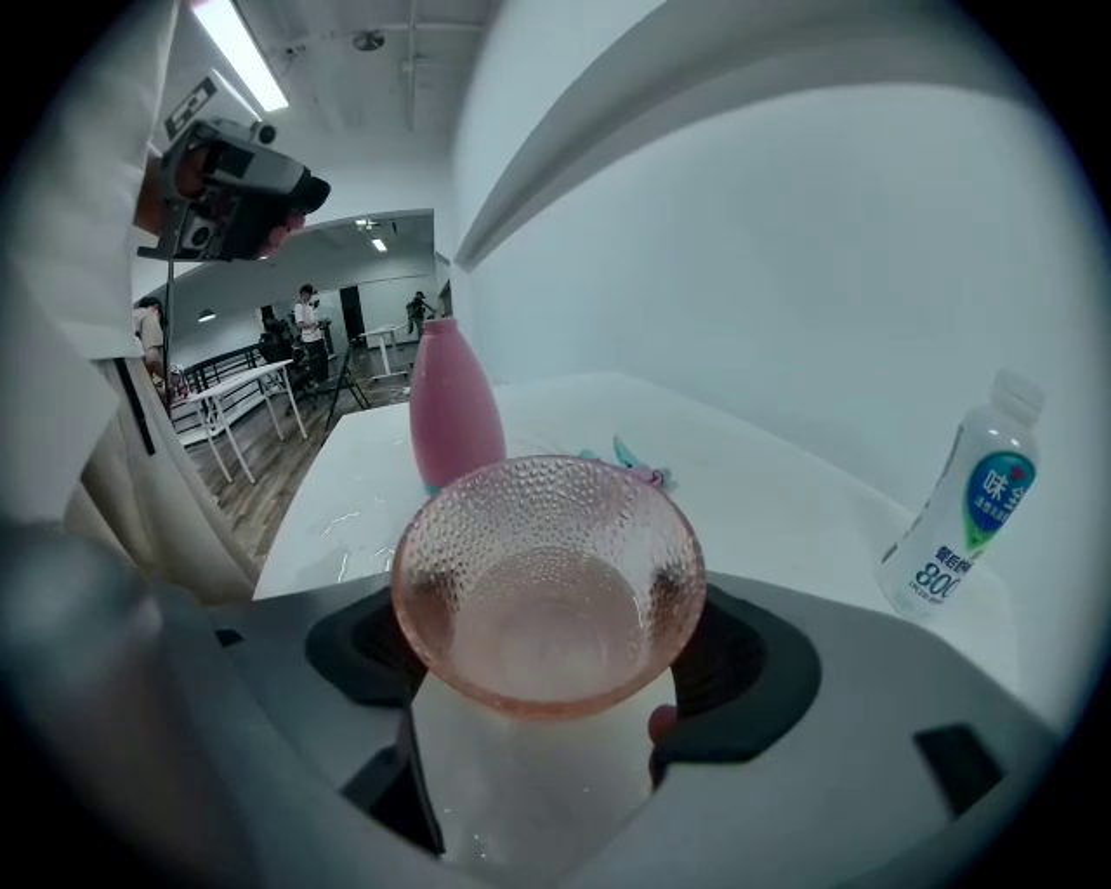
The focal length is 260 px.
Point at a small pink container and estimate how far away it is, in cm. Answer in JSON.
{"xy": [457, 433], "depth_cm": 19.5}
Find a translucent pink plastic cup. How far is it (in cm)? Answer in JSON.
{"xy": [549, 582], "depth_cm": 10.1}
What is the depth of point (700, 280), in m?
0.429
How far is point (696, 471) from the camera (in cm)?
26.7
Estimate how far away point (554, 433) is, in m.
0.351
